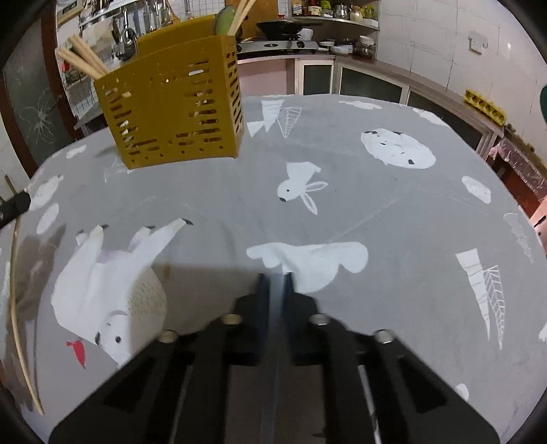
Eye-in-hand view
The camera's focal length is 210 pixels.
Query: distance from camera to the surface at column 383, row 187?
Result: Approx. 0.175 meters
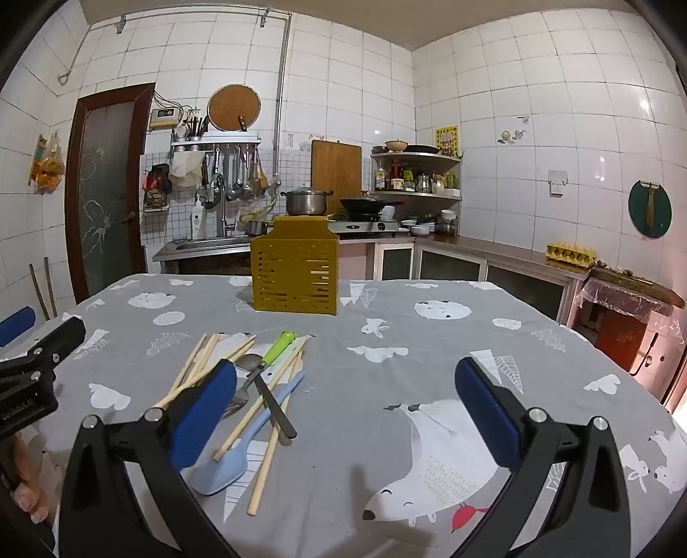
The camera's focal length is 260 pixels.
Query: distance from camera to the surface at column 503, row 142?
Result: Approx. 1.492 meters
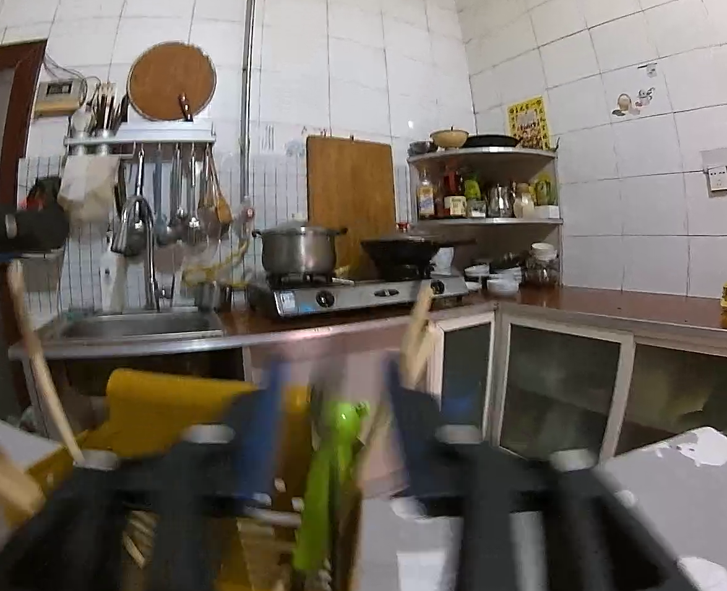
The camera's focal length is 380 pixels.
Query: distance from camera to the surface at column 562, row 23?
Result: Approx. 1.359 meters
